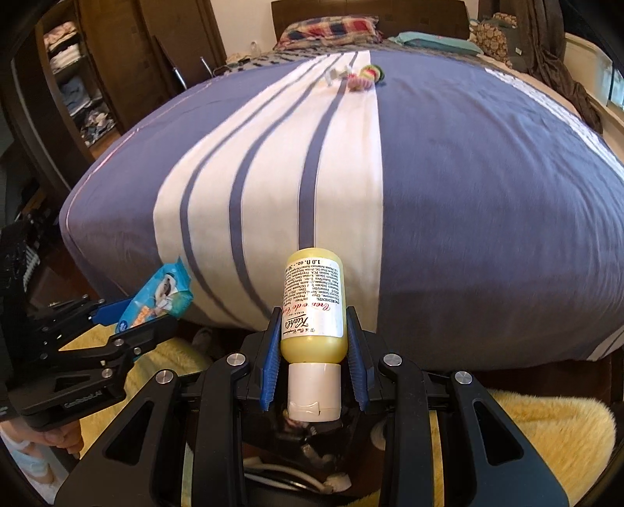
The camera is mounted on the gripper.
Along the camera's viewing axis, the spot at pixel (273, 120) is 23 cm out.
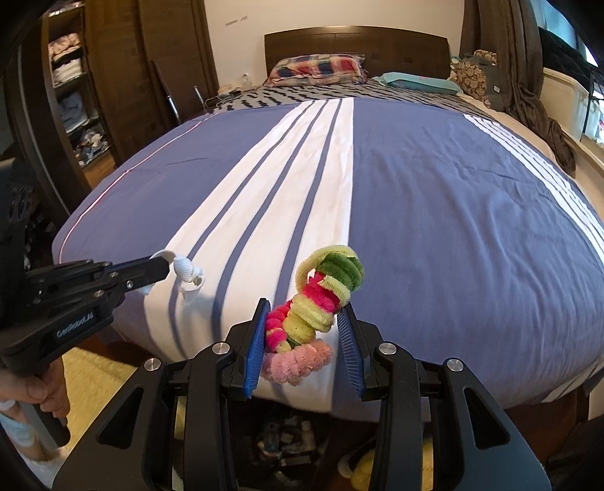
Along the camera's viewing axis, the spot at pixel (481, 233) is 19 cm out.
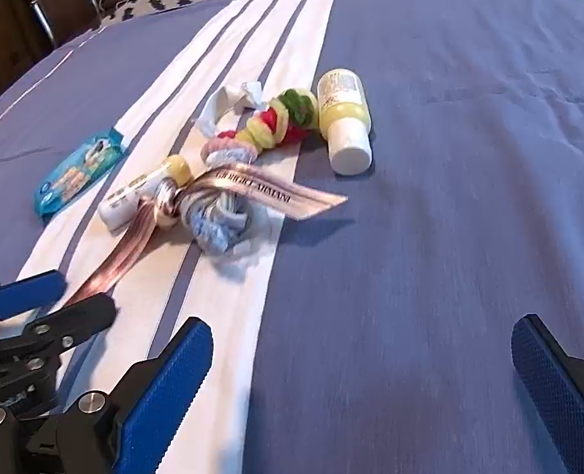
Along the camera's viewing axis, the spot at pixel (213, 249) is 17 cm out.
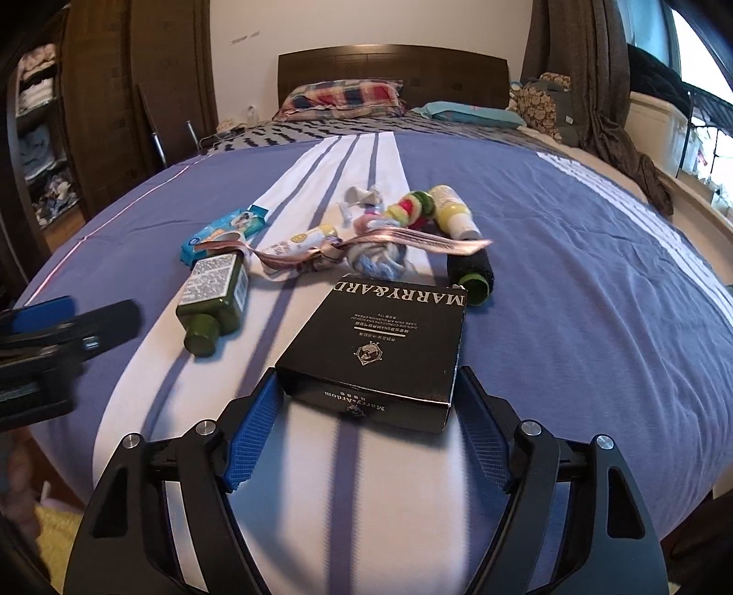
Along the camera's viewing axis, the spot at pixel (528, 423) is 7 cm out.
